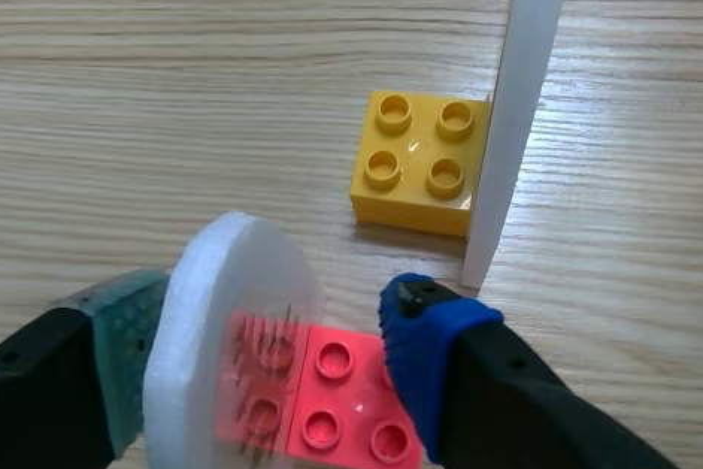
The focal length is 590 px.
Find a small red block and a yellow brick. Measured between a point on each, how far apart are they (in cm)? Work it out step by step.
Small red block: at (351, 423), depth ≈ 14.1 cm
Yellow brick: at (421, 139), depth ≈ 15.5 cm
Offset in the image plane ≈ 7.4 cm
Depth offset = 15.5 - 14.1 = 1.4 cm
Total distance = √(offset in the image plane² + depth offset²) = √(7.4² + 1.4²) = 7.5 cm
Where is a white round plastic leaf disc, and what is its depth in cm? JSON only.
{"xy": [235, 256], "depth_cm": 9.5}
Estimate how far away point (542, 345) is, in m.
0.159
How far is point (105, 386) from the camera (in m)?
0.083
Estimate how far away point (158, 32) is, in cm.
19.5
